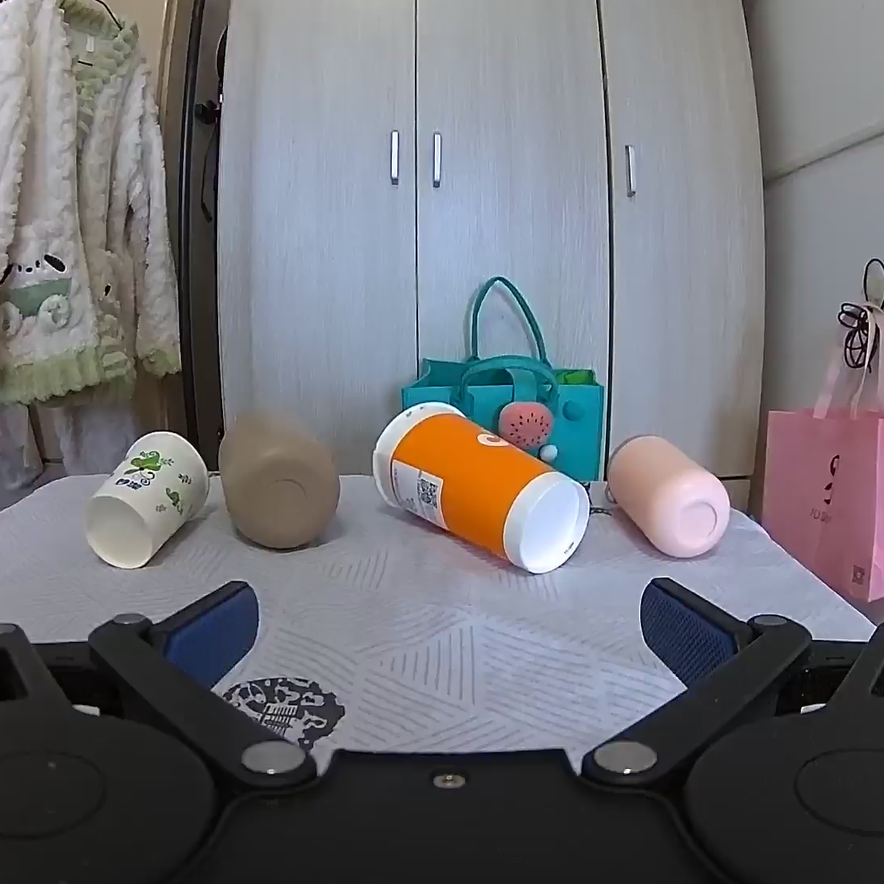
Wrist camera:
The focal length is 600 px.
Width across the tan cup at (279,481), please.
7.6 cm
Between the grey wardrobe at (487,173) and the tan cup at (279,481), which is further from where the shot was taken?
the grey wardrobe
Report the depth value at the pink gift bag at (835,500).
76.2 cm
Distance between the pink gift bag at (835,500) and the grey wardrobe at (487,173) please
79.0 cm
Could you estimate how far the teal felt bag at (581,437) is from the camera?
87.0 cm
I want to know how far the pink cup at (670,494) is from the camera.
35.1 cm
